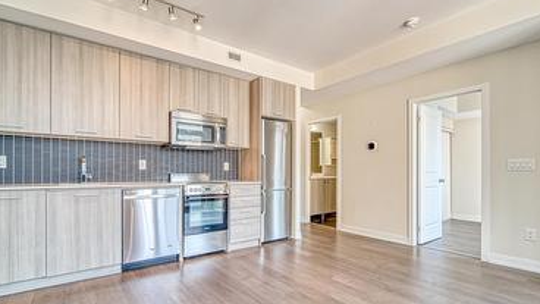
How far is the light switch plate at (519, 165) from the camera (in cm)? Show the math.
Endpoints: (506, 165), (536, 165)
Actual size ≈ 32.8 cm
Size in pixels = 536 − 506 = 30 px
Focal length ≈ 270 px
Depth = focal length × actual size ÷ size in pixels = 270 × 32.8 ÷ 30 = 295.2 cm
